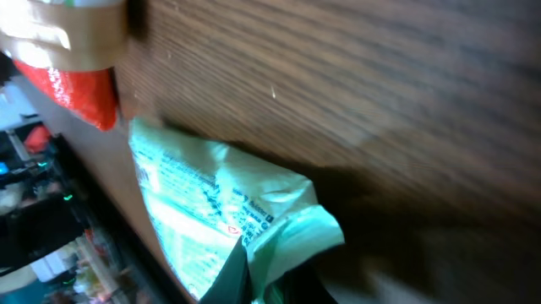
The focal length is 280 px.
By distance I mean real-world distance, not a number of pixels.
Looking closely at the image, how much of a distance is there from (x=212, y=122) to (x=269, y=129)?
1.29 inches

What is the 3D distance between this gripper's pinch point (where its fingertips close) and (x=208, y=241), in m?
0.03

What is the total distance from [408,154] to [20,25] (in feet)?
0.43

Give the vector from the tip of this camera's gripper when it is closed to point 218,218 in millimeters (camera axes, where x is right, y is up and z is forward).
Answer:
(-18, 10, 6)

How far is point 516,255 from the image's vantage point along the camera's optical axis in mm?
56

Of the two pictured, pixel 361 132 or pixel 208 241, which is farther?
pixel 208 241

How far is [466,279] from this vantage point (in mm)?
65

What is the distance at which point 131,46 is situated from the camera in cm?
14.0

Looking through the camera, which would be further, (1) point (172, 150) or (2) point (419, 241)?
(1) point (172, 150)

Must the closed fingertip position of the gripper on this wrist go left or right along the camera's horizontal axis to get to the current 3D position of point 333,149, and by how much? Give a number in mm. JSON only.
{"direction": "right", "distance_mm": 19}

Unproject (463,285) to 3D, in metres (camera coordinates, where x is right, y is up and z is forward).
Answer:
(0.048, -0.033, 0.066)

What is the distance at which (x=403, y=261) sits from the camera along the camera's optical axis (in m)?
0.07

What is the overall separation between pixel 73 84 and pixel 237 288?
6.35 inches

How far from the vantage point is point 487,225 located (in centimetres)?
5.7

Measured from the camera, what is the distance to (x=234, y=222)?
0.09m

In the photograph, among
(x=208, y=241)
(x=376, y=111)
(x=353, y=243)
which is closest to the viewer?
(x=376, y=111)

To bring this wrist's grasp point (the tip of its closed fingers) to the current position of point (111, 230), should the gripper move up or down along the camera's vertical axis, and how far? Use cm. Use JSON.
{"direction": "down", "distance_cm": 6.2}

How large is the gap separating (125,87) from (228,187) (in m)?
0.12

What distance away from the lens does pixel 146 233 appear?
27.8 cm

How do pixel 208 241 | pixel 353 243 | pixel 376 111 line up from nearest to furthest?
pixel 376 111 < pixel 353 243 < pixel 208 241

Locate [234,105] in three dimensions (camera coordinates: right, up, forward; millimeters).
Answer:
(-12, 16, 101)

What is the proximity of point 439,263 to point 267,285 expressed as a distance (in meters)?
0.04

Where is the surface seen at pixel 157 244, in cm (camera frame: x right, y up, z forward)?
(-10.7, -9.1, 26.6)

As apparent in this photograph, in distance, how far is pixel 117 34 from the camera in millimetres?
114

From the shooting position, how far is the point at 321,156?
0.267 feet

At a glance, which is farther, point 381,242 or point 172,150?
point 172,150

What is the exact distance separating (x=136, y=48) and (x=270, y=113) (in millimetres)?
91
